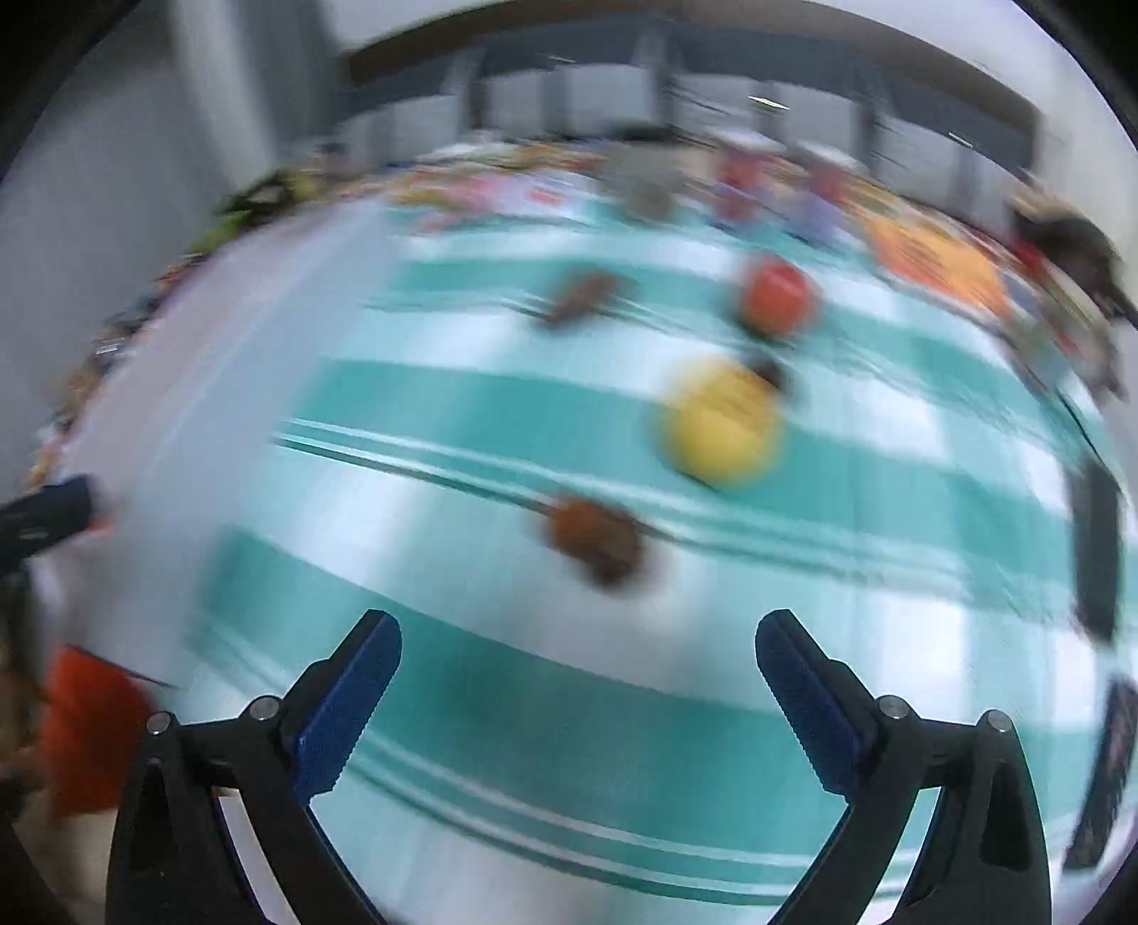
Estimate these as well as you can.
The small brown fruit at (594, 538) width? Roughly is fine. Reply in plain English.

Roughly 0.03 meters.

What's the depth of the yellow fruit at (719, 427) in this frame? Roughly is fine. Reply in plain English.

The yellow fruit at (719, 427) sits about 0.21 meters away.

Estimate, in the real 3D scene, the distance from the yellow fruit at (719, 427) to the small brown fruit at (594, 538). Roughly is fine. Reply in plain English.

approx 0.08 meters

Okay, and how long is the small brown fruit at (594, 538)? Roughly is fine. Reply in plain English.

Probably 0.05 meters.

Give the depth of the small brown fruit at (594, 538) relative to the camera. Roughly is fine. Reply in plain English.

0.19 meters from the camera.

